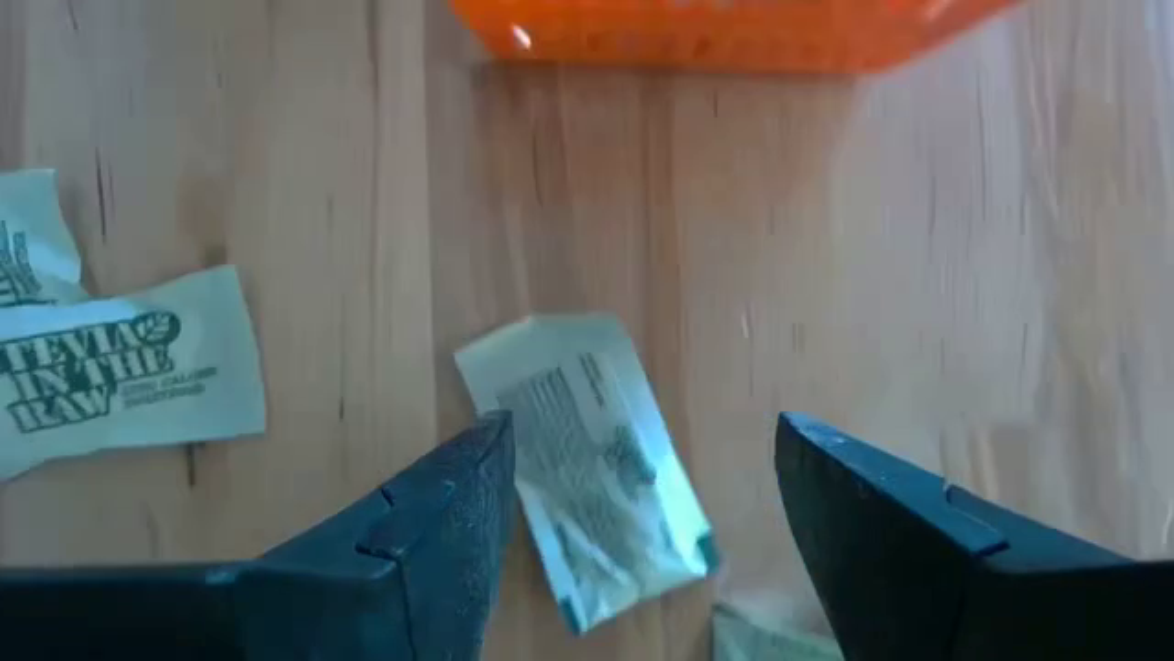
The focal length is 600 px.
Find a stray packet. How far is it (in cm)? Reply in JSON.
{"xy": [620, 531], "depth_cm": 12.0}
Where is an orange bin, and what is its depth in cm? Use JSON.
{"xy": [736, 35], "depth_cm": 11.2}
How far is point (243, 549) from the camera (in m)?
0.122
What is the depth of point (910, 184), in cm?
13.2
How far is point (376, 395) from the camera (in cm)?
12.5
